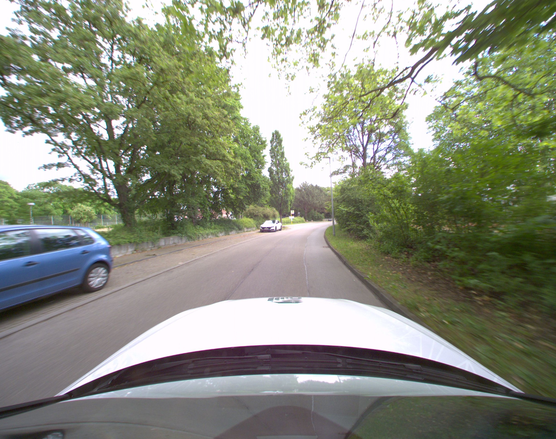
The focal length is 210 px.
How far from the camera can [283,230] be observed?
87.6 ft

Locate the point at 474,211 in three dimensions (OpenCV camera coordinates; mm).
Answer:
(4074, -148, 4407)

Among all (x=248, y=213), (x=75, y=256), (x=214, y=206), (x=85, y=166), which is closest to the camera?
(x=75, y=256)

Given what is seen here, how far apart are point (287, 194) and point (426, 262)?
26336mm

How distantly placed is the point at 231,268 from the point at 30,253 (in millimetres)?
4172

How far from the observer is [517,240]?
10.6ft

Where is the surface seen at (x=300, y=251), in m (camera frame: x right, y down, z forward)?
(0.86, 1.54, 9.81)

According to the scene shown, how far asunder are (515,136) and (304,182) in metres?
73.9

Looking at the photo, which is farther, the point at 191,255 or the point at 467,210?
the point at 191,255

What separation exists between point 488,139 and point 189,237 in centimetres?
1453

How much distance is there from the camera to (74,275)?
4.02m

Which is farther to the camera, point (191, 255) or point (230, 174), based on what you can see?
point (230, 174)

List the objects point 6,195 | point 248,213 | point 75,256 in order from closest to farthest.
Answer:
1. point 75,256
2. point 248,213
3. point 6,195

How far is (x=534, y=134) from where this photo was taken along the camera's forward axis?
2.82 meters

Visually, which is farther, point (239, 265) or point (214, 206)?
point (214, 206)

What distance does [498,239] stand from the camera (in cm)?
336

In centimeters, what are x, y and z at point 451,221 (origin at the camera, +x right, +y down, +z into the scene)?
(433, 8, 530)

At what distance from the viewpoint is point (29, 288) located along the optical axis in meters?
3.30

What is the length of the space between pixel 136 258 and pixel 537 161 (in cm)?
1198

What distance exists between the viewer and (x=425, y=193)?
5.99 meters

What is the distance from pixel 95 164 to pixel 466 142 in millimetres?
13918

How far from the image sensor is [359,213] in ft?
42.7

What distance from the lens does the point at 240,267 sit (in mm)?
6604
